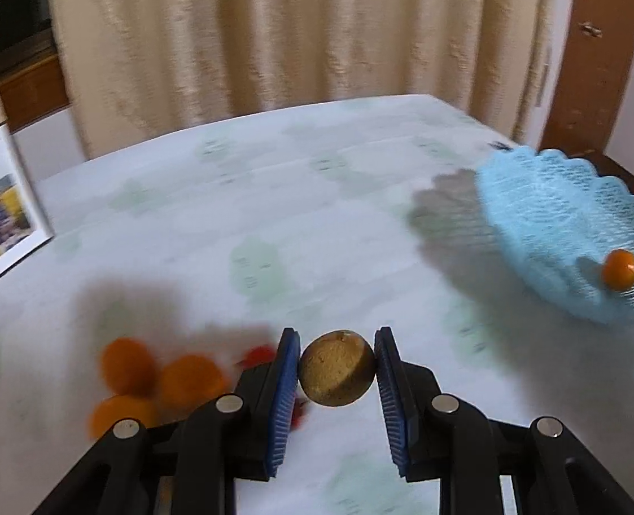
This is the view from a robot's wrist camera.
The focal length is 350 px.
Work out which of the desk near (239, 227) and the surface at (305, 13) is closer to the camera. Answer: The closer one is the desk near (239, 227).
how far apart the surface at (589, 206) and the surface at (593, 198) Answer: Looks like 0.4 inches.
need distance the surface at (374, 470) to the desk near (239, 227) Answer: Looks like 8.7 inches.
